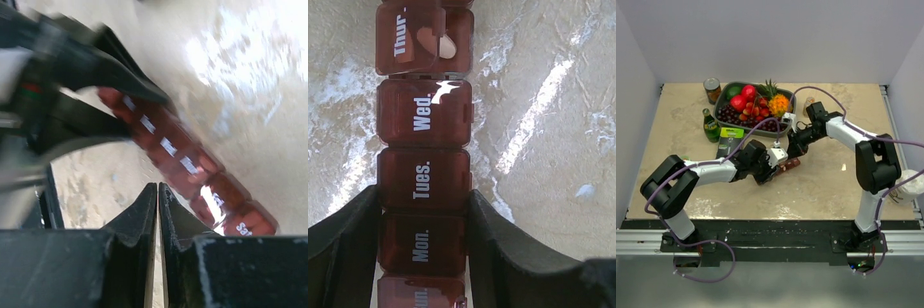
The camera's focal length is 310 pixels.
Input: does the dark red pill-organiser strip @ (423, 123) sit closer to the lens than pixel (482, 293) does
Format: JSON
Output: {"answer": false}
Input: Of pixel (484, 123) and pixel (442, 13), which is a longer way from the camera? Format: JSON
Output: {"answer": "pixel (484, 123)"}
Input: camera to pixel (493, 9) longer than camera to pixel (420, 41)? Format: JSON
Output: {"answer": true}
